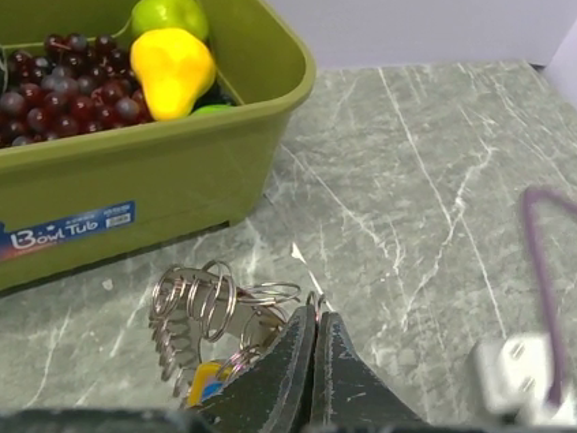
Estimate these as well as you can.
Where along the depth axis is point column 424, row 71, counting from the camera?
Approx. 83.1 centimeters.

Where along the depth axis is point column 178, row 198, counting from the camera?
Approx. 45.0 centimeters.

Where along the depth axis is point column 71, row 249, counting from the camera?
Approx. 42.7 centimeters.

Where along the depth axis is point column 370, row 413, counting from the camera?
Approx. 7.6 centimeters.

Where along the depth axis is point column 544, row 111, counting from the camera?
Approx. 83.9 centimeters.

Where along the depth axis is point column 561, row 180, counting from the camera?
Approx. 72.3 centimeters.

